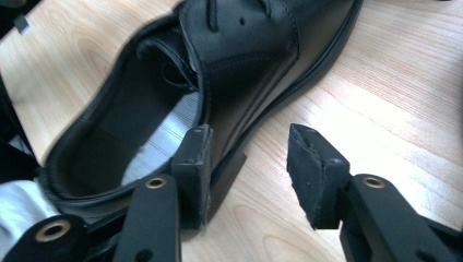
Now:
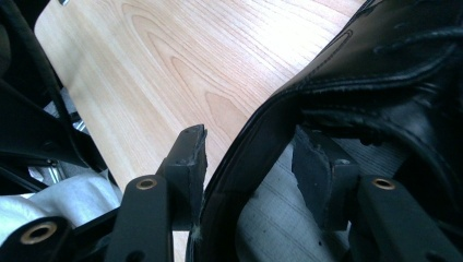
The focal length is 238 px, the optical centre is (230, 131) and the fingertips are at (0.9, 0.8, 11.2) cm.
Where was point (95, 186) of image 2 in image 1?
[21, 188]
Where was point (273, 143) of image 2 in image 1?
[152, 106]
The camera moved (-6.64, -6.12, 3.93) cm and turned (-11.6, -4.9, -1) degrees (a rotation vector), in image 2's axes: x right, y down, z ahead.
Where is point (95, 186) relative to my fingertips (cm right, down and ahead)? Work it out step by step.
Same point in image 1: (21, 188)
Lens distortion: small
Corrected for the turn = (21, 188) rotated by (11.6, 4.9, 1) degrees = (59, 134)
Shift in y = 134 - 186 = -52 px
Pixels from centre = 134 - 131 = 3 px
Depth = (focal length * move down - pixels from centre * move ahead) / shift = (238 * (-6.12) - 3 * 3.93) / (-52) = (-1456.56 - 11.79) / (-52) = -1468.35 / (-52) = 28.2 cm
Right of the camera ≈ -16.1 cm
Down from the camera ≈ 6.6 cm
Offset = (right, down, depth) - fingertips = (-16.1, 6.6, 28.2) - (0.9, 0.8, 11.2) = (-17.0, 5.8, 17.0) cm
Between the fingers? no
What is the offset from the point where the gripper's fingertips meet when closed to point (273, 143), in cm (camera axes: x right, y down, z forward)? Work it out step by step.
Same point in image 1: (152, 106)
Lens distortion: small
Corrected for the turn = (152, 106) rotated by (11.6, 4.9, 1) degrees = (172, 56)
Shift in x = 172 - 273 = -101 px
Pixels from centre = 172 - 230 = -58 px
Depth = (focal length * move right - pixels from centre * move ahead) / shift = (238 * (-6.64) - (-58) * 3.93) / (-101) = (-1580.32 - (-227.94)) / (-101) = -1352.38 / (-101) = 13.4 cm
Right of the camera = (x - centre x) * depth / focal length = (273 - 230) * 13.4 / 238 = 2.4 cm
Down from the camera = (y - centre y) * depth / focal length = (143 - 131) * 13.4 / 238 = 0.7 cm
Offset = (right, down, depth) - fingertips = (2.4, 0.7, 13.4) - (0.9, 0.8, 11.2) = (1.5, -0.1, 2.2) cm
Between the fingers? no
